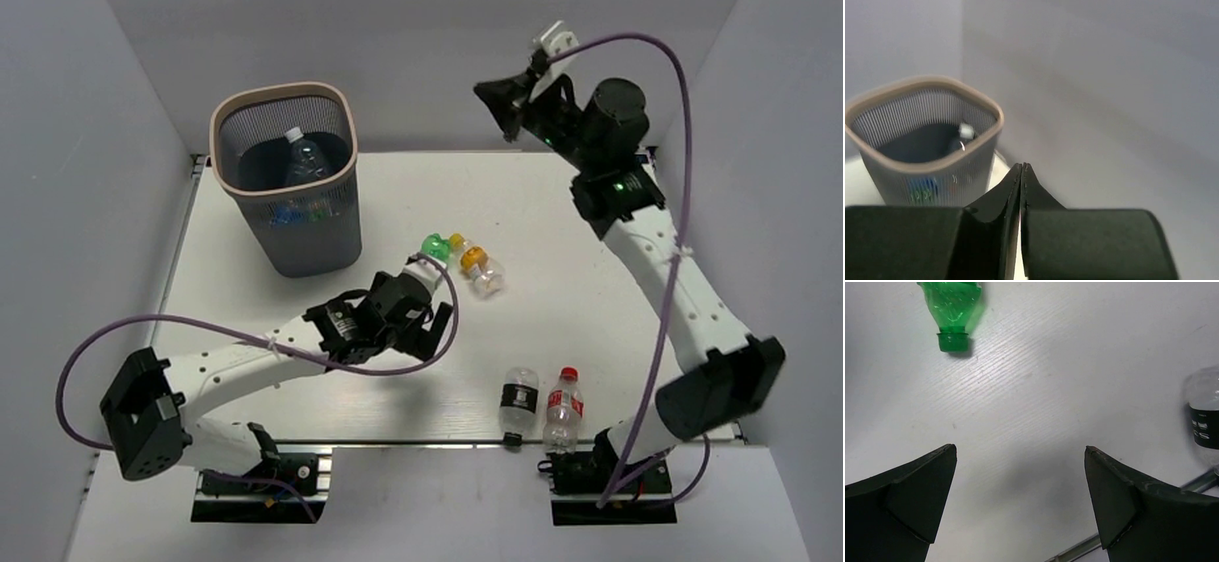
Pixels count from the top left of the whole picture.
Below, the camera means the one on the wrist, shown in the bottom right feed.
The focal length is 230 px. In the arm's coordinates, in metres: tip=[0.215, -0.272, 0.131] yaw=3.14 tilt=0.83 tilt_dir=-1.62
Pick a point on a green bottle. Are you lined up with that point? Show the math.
Green bottle: at (953, 305)
Spot straight below the gripper: (1019, 432)
Offset right in the picture ≈ -0.062 m
Offset up in the picture ≈ 0.128 m
Picture right, in the arm's axes = (cos(yaw), sin(yaw)) = (cos(3.14), sin(3.14)) = (-1.000, 0.002)
Picture up, in the arm's axes = (-sin(yaw), cos(yaw)) = (-0.002, -1.000)
Move = offset right · picture right + offset up · picture up = -0.062 · (-1.000, 0.002) + 0.128 · (-0.002, -1.000) = (0.062, -0.128) m
New position = tip + move = (0.215, -0.272) + (0.062, -0.128) = (0.277, -0.400) m
Length of the move = √(0.062² + (-0.128)²) = 0.142 m
Lined up (within 0.02 m)? 0.142 ≥ 0.02, so no
